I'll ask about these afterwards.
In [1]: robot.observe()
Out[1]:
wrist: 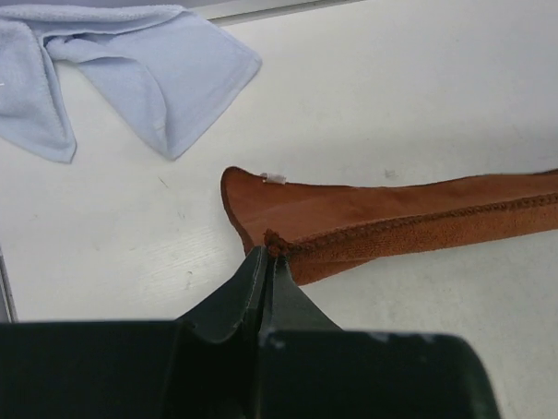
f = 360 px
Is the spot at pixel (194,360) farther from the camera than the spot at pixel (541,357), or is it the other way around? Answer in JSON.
{"result": "spot at pixel (541,357)"}
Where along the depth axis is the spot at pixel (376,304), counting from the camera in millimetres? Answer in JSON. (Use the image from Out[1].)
{"result_mm": 458}
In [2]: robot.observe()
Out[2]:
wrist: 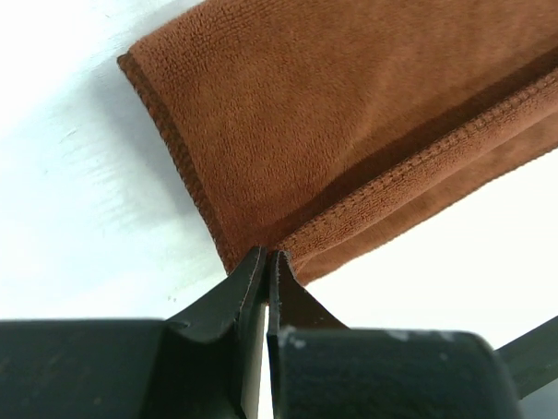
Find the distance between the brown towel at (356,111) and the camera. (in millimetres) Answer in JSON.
{"result_mm": 153}
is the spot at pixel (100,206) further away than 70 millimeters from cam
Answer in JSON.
{"result": true}
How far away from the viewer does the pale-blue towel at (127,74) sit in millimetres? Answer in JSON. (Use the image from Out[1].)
{"result_mm": 426}
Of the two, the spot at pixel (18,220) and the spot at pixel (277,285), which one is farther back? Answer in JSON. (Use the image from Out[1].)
{"result": "spot at pixel (18,220)"}
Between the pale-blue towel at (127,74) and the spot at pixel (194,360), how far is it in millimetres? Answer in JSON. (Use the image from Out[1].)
{"result_mm": 454}
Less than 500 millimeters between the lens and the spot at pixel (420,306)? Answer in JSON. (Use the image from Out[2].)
{"result": true}
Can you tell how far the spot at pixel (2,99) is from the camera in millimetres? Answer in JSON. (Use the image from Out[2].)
{"result_mm": 124}
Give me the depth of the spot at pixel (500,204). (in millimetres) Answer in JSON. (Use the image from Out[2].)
{"result_mm": 231}
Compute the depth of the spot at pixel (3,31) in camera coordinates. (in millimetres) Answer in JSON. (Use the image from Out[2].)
{"result_mm": 115}
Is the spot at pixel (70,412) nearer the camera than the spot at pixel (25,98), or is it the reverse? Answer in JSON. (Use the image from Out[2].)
{"result": "spot at pixel (70,412)"}
